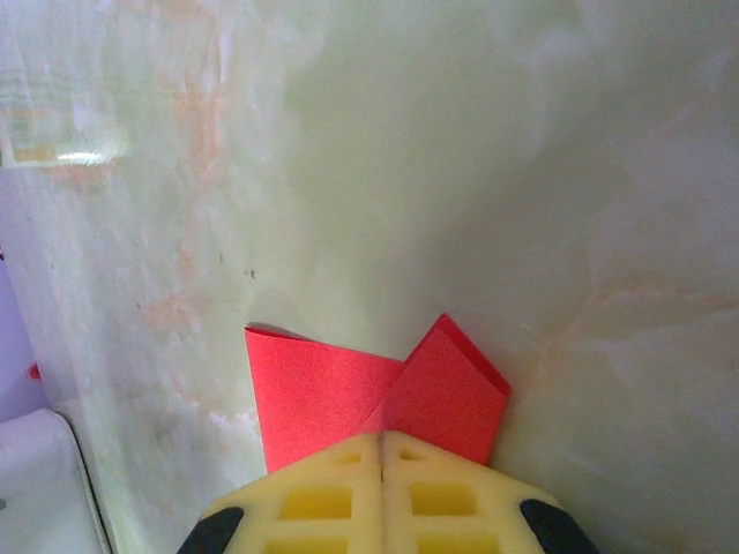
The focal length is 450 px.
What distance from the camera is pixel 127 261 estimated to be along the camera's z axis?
0.641 feet

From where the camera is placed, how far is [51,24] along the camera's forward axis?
199 millimetres

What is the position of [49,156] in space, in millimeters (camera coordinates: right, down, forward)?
(-188, -71, 259)

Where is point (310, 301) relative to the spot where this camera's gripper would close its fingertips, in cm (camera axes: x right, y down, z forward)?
(-1.6, -3.1, 1.1)

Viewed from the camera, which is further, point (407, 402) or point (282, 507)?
point (407, 402)

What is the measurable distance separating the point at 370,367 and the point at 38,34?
24.5cm

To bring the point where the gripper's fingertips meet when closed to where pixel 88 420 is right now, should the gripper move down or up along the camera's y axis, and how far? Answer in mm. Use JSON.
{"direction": "down", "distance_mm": 81}

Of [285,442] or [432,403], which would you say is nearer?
[432,403]

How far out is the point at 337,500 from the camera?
0.236 ft

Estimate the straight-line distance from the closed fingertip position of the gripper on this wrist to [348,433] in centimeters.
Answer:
1.3

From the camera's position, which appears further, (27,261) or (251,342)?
(27,261)

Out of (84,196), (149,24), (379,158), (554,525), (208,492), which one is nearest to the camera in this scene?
(554,525)

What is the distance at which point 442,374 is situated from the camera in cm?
7.9

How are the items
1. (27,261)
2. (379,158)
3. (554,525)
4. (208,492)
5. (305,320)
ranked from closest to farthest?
(554,525) < (379,158) < (305,320) < (208,492) < (27,261)

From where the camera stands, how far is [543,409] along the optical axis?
0.220 feet

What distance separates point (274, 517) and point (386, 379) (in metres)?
0.035

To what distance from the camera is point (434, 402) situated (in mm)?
81

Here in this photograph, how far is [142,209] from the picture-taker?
168 millimetres

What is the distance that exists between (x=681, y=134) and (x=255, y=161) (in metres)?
0.086

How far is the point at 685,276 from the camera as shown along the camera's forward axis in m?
0.051

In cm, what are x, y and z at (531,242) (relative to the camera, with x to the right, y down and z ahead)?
(2.2, -0.5, 6.3)

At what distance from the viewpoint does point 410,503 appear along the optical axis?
64mm

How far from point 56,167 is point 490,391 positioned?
0.924ft

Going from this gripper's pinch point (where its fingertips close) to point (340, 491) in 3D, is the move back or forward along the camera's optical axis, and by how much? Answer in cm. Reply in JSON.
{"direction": "back", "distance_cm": 2.2}

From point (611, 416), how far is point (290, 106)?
3.17 inches

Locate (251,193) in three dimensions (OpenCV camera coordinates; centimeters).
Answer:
(-3.0, -2.1, 11.2)

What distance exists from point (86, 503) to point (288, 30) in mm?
509
